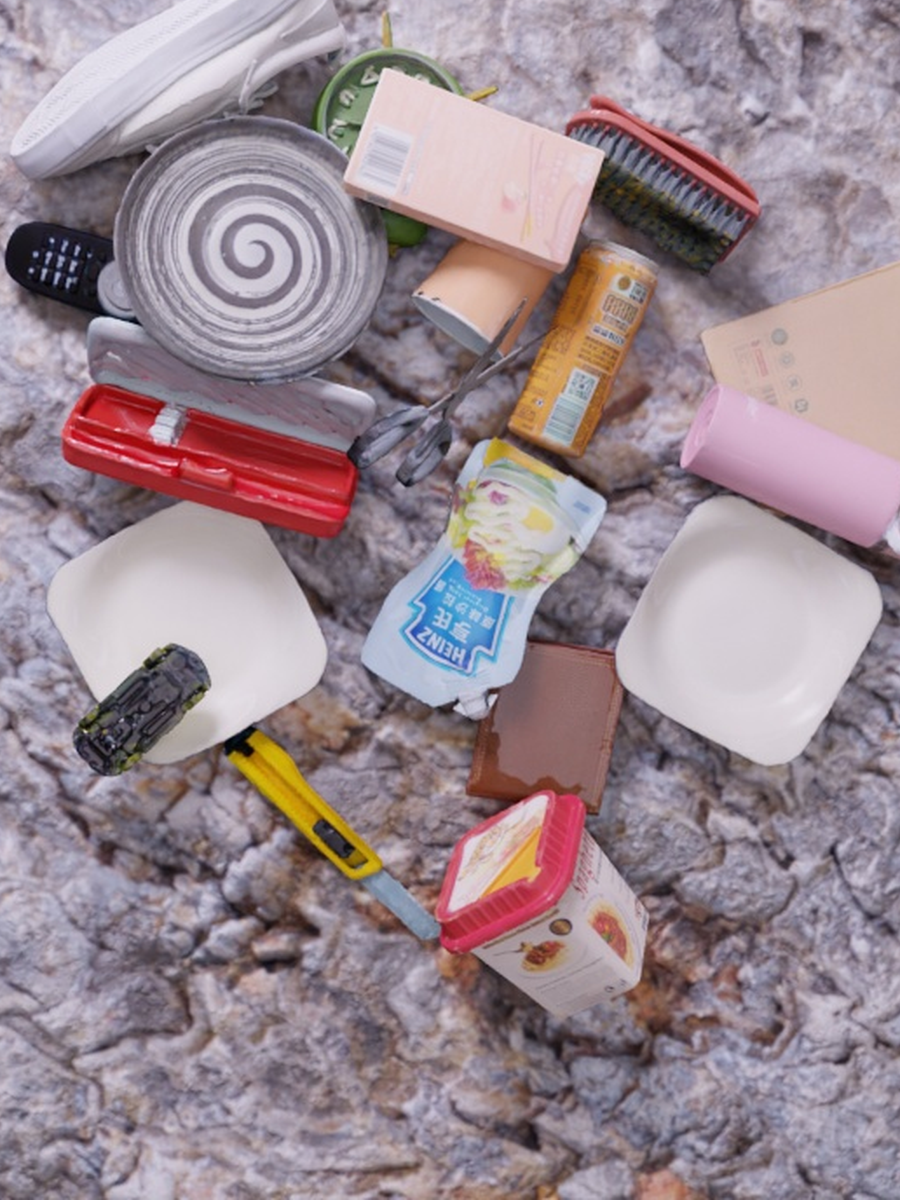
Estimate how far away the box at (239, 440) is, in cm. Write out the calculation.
Edges: (78, 398), (358, 480)
True size ≈ 19.8 cm
Size in the image = √((358 − 78)² + (480 − 398)²) = 292 px
Focal length ≈ 1600 px
Depth = focal length × true size / size in the image = 1600 × 19.8 / 292 = 108.5 cm
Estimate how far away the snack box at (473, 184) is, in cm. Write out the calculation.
Edges: (362, 125), (586, 214)
True size ≈ 15.9 cm
Size in the image = √((586 − 362)² + (214 − 125)²) = 241 px
Depth = focal length × true size / size in the image = 1600 × 15.9 / 241 = 105.6 cm
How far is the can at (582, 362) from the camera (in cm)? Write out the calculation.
Edges: (626, 248), (541, 448)
True size ≈ 15.3 cm
Size in the image = √((626 − 541)² + (448 − 248)²) = 217 px
Depth = focal length × true size / size in the image = 1600 × 15.3 / 217 = 112.8 cm
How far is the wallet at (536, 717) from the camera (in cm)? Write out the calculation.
Edges: (544, 641), (512, 801)
True size ≈ 11.8 cm
Size in the image = √((544 − 512)² + (801 − 641)²) = 163 px
Depth = focal length × true size / size in the image = 1600 × 11.8 / 163 = 115.8 cm
